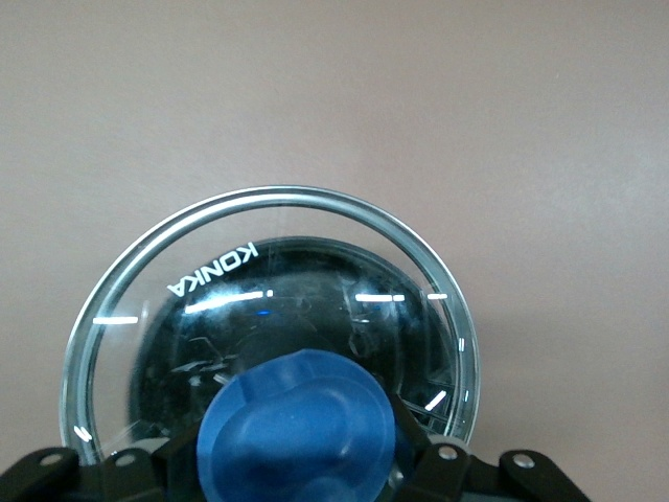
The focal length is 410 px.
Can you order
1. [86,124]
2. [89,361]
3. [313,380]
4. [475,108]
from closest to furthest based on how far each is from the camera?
[313,380], [89,361], [86,124], [475,108]

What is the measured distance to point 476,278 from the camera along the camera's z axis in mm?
306

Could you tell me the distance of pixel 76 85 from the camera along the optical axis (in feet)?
0.914

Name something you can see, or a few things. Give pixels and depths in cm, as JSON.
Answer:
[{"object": "blue knob", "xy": [302, 429], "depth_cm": 11.5}]

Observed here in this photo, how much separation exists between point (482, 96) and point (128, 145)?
0.263 meters

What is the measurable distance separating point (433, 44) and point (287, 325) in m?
0.248

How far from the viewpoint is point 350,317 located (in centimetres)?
17.8

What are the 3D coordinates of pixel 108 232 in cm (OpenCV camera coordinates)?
(-16.0, -1.6, 28.0)

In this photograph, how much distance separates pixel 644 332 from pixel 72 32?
48.1 centimetres

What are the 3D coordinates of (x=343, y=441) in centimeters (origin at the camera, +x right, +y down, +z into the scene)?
(0.2, 5.4, 11.7)

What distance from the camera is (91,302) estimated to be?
168 millimetres

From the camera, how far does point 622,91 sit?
320mm

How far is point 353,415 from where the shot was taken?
0.391 feet

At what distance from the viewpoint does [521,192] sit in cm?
31.1

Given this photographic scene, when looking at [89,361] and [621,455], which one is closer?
[89,361]

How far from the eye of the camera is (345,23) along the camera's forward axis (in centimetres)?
29.8

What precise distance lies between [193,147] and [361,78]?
132 mm

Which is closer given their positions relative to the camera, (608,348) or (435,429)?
(435,429)
